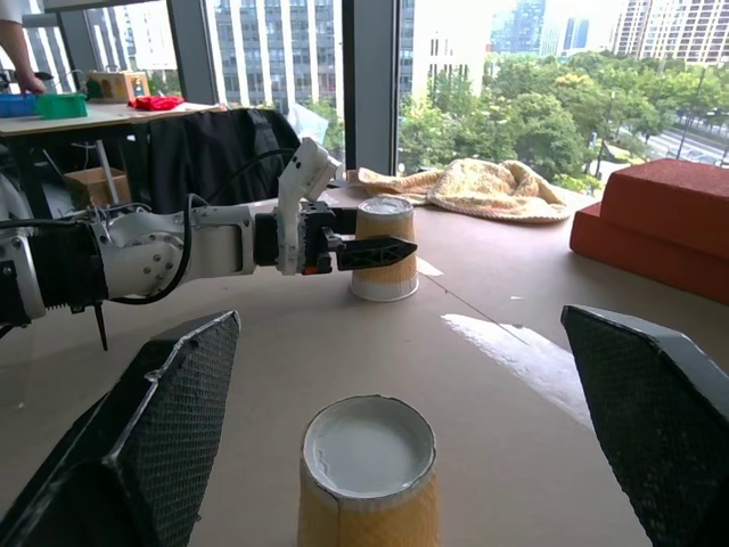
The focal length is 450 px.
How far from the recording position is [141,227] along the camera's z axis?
0.34 meters

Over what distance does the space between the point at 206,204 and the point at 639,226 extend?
415 millimetres

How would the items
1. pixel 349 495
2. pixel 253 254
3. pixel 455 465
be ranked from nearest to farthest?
pixel 349 495 < pixel 455 465 < pixel 253 254

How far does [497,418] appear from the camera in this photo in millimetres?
291

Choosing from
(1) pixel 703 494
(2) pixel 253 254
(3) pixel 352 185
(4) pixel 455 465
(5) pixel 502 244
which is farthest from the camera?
(3) pixel 352 185

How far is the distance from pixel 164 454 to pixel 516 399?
28.5 centimetres

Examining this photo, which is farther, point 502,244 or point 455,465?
point 502,244

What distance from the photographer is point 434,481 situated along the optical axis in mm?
170

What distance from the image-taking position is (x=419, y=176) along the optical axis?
0.71m

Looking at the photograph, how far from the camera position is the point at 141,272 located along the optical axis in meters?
0.34

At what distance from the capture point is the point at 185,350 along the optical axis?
0.08m

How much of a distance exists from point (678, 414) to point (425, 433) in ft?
0.39

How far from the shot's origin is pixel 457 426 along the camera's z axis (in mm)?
287

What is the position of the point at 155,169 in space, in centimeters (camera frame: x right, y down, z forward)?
(-47.1, -24.3, 103.9)

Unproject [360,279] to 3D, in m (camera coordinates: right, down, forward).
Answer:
(0.002, 0.006, 0.430)

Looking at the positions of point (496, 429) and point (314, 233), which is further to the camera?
point (314, 233)

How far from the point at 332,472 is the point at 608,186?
426mm

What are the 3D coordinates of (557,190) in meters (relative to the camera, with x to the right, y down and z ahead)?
(0.301, -0.125, 0.673)

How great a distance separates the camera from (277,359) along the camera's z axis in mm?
353

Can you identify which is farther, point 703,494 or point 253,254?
point 253,254

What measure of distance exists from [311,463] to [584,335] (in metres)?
0.11

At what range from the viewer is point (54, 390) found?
1.065ft
